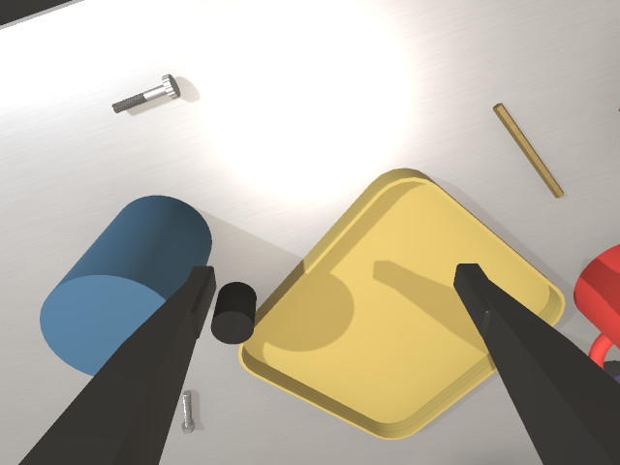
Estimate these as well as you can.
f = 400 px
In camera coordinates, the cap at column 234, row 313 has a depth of 9.6 inches.
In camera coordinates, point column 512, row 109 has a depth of 9.0 inches.
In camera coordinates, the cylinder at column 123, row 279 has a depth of 6.5 inches.
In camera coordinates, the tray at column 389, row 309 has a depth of 11.3 inches.
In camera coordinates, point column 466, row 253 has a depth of 10.6 inches.
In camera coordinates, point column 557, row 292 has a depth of 10.6 inches.
